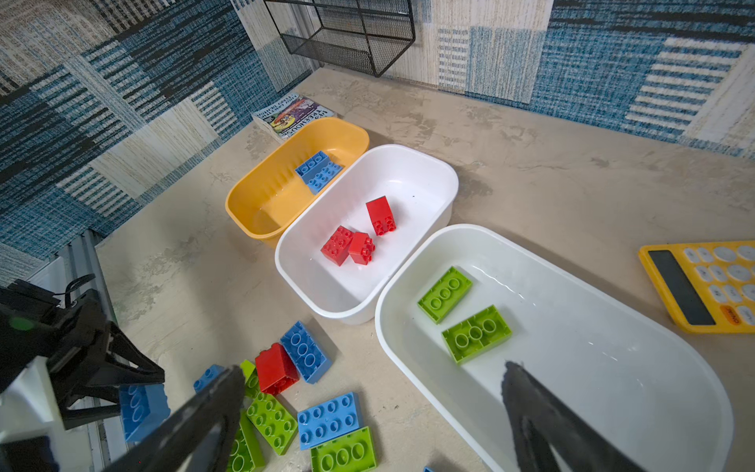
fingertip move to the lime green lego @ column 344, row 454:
left by 0.03 m, down by 0.21 m, forward by 0.08 m
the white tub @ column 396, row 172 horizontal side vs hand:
right
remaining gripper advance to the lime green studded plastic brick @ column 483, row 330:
0.14 m
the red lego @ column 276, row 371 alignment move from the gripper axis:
left by 0.11 m, down by 0.18 m
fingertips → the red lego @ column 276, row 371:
0.25 m
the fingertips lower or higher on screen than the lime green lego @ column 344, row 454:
higher
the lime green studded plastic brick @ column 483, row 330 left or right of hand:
right
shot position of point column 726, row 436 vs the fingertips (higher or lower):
lower
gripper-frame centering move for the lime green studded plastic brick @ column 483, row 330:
right by 0.12 m, down by 0.12 m
